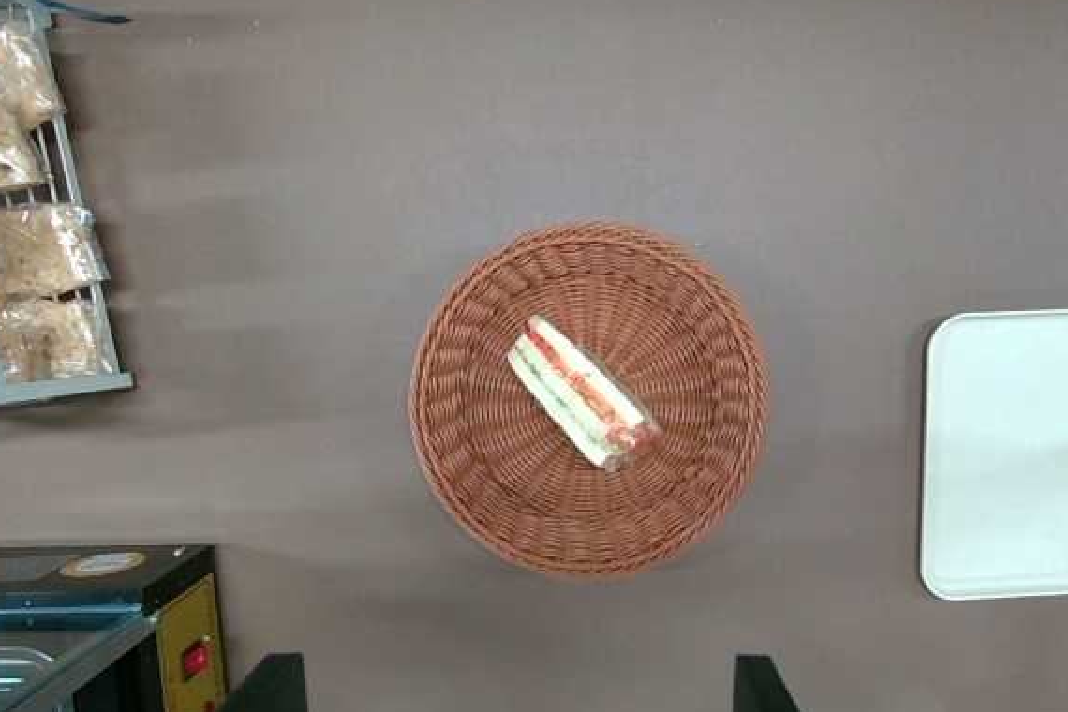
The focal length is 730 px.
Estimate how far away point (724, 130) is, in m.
0.60
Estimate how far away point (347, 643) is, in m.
0.66
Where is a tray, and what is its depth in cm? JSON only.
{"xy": [1048, 484], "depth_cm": 65.3}
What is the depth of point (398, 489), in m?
0.64
